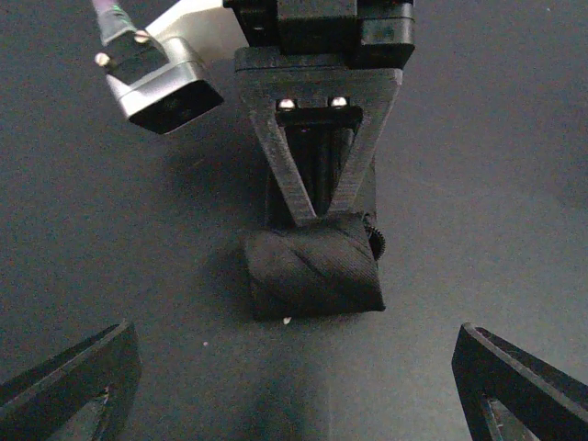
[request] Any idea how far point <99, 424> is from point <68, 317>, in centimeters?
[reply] They're about 9.1 centimeters apart.
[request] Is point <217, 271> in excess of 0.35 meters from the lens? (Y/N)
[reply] N
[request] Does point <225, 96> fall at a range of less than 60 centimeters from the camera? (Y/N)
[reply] Y
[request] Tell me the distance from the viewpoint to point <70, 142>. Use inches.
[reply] Approximately 8.1 inches.
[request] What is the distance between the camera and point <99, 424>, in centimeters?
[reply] Estimated at 8.1 centimeters.
